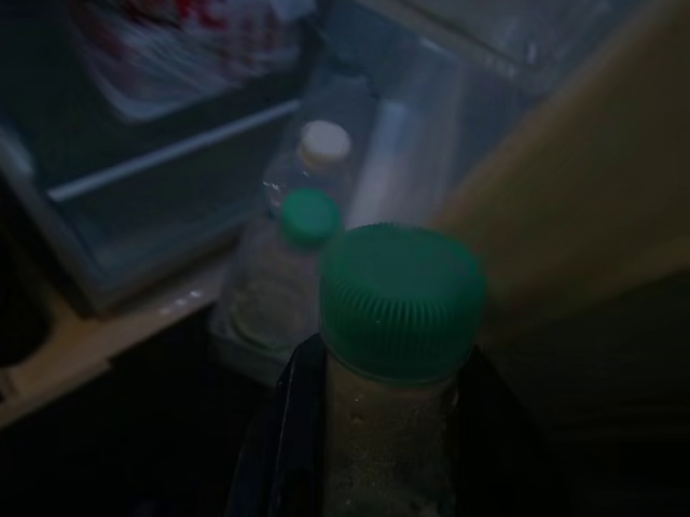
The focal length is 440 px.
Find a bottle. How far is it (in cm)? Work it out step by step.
Pixel: (396, 419)
Edge pixels: (327, 370), (459, 370)
Size in the image = 459 - 327 = 132 px
True size ≈ 2.3 cm
Depth = focal length · true size / size in the image = 440 · 2.3 / 132 = 7.7 cm
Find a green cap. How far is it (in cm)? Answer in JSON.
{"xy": [401, 317], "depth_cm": 6.5}
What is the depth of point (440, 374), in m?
0.072
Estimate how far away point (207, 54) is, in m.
0.491
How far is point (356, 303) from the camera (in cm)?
6.7
